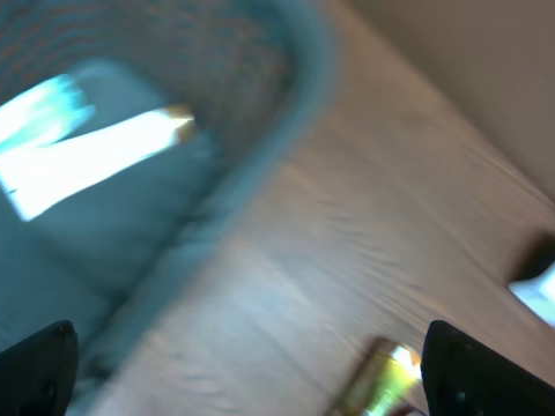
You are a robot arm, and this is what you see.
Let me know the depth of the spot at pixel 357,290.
52.3 centimetres
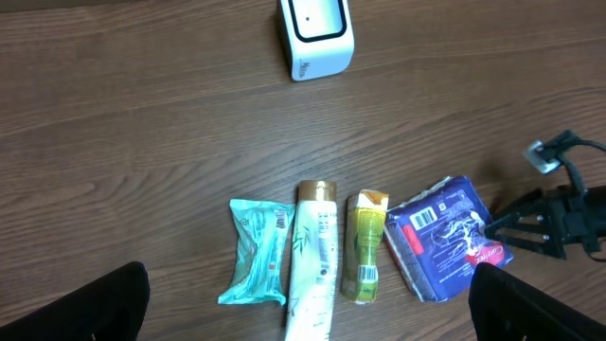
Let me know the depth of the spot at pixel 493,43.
52.7 centimetres
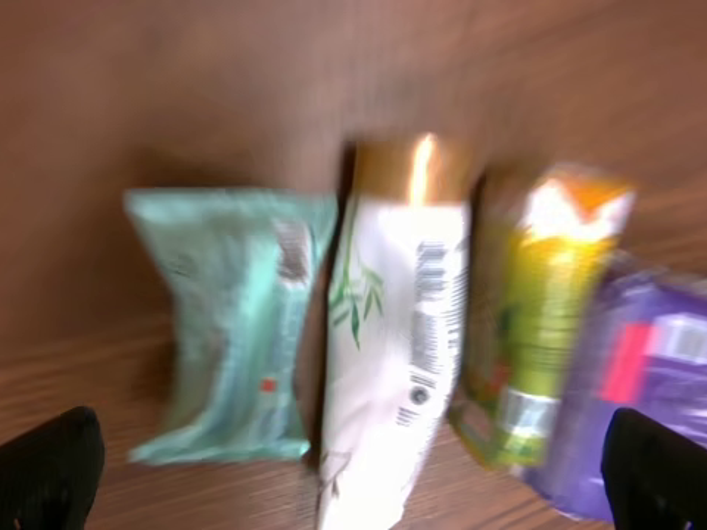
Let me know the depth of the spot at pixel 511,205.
20.2 centimetres
